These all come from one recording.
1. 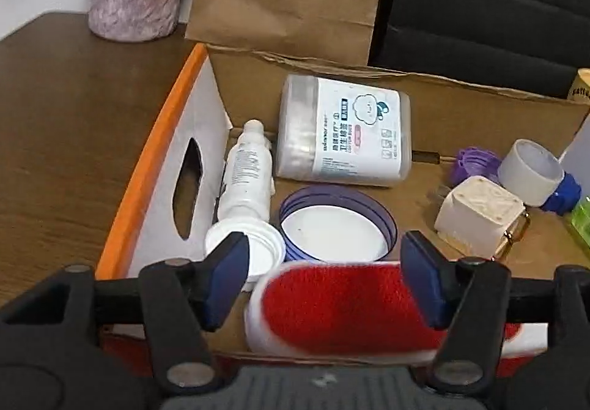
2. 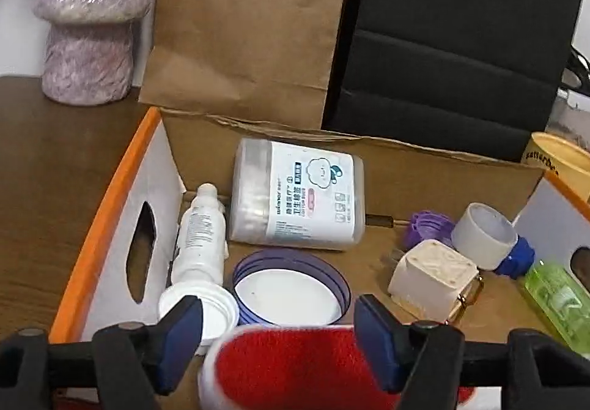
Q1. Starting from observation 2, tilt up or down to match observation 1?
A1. down

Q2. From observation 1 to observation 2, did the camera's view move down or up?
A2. up

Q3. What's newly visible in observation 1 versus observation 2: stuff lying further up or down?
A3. down

